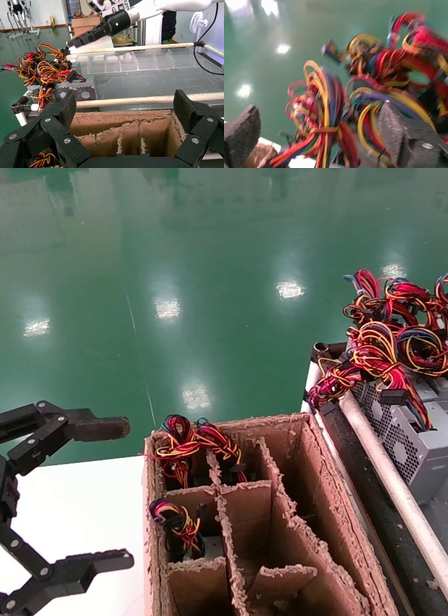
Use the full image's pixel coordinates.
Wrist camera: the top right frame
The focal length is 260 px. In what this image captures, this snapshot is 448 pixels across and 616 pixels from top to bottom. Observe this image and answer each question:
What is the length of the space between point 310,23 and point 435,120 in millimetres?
2779

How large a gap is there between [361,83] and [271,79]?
1971 mm

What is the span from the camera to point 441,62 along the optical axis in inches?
11.04

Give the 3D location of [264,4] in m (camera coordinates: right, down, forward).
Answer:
(-0.991, -1.102, 3.532)

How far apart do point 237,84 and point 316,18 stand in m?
1.271

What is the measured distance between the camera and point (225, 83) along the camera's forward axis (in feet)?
7.266

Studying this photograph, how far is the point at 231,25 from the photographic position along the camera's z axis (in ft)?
10.314

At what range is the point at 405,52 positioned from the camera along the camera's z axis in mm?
293

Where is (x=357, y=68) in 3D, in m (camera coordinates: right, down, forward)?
(0.024, -0.018, 0.309)

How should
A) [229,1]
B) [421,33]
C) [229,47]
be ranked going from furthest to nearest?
[229,1] → [229,47] → [421,33]

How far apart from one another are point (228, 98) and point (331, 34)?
1.228m

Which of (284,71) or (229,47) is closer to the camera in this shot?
(284,71)

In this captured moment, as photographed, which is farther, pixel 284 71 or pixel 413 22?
pixel 284 71

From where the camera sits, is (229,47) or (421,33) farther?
(229,47)

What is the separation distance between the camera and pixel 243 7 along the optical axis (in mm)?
3545

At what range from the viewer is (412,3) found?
3.006 metres

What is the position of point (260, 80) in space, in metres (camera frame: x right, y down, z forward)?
(-0.651, -0.029, 2.183)

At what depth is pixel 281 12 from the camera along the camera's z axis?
3257 mm

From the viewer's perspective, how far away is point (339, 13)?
3.032 meters

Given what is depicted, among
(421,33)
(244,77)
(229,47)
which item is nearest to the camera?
(421,33)

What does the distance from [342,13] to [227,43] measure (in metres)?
1.328

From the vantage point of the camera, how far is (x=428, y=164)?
0.099 meters

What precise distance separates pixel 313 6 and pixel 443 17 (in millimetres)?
1475
